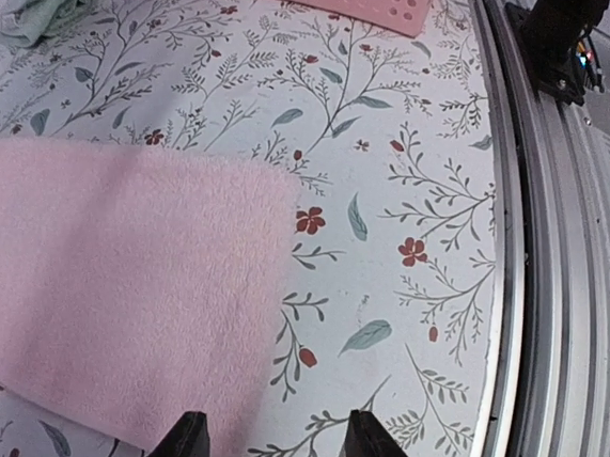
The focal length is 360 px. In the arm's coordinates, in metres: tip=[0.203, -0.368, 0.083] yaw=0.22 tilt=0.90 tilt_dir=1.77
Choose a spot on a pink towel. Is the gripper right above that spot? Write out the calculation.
Pink towel: pixel (112, 274)
Where the gripper would land: (273, 419)
Error right in the picture: about -0.092 m
Error up in the picture: about 0.074 m
Picture right, in the arm's axes = (cos(yaw), sin(yaw)) = (cos(0.22), sin(0.22)) = (0.976, 0.218)
Picture up, in the arm's axes = (-sin(yaw), cos(yaw)) = (-0.218, 0.976)
Move = error right * picture right + error up * picture up = -0.092 * (0.976, 0.218) + 0.074 * (-0.218, 0.976) = (-0.106, 0.052) m
Goal = tip + move = (0.203, -0.368) + (-0.106, 0.052) = (0.097, -0.316) m
Distance to move = sqrt((-0.106)^2 + 0.052^2) = 0.118 m
Lined up (within 0.02 m)? 0.118 >= 0.02, so no
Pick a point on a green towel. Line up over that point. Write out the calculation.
Green towel: pixel (31, 16)
Where the gripper would land: (273, 419)
Error right in the picture: about -0.257 m
Error up in the picture: about 0.340 m
Picture right, in the arm's axes = (cos(yaw), sin(yaw)) = (cos(0.22), sin(0.22)) = (0.976, 0.218)
Picture up, in the arm's axes = (-sin(yaw), cos(yaw)) = (-0.218, 0.976)
Move = error right * picture right + error up * picture up = -0.257 * (0.976, 0.218) + 0.340 * (-0.218, 0.976) = (-0.325, 0.276) m
Goal = tip + move = (0.203, -0.368) + (-0.325, 0.276) = (-0.122, -0.092) m
Distance to move = sqrt((-0.325)^2 + 0.276^2) = 0.426 m
Lined up before moving (within 0.02 m)? 0.426 >= 0.02, so no
